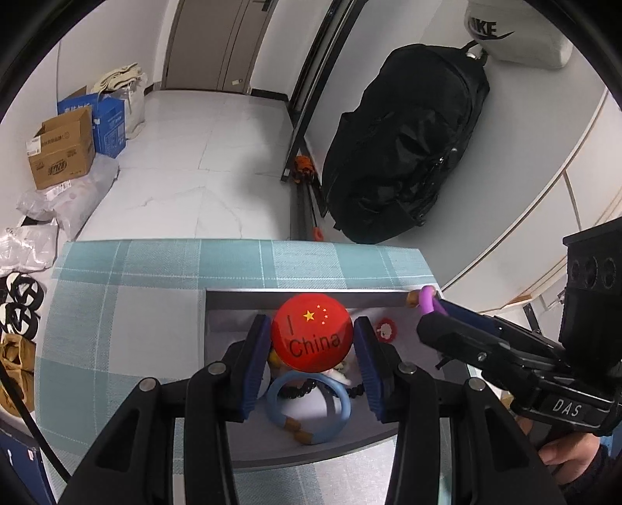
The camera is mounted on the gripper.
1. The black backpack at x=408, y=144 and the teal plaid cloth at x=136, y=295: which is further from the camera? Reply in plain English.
The black backpack, it's more distant.
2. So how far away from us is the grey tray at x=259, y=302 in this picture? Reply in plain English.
14.5 cm from the camera.
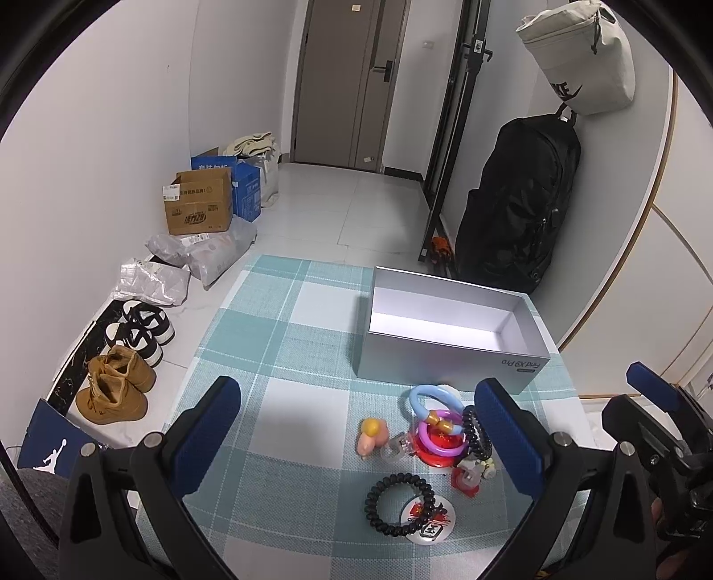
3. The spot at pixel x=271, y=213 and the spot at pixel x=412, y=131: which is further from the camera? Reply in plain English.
The spot at pixel x=412, y=131, it's more distant.
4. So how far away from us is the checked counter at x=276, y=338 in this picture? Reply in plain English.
27.4 cm from the camera.
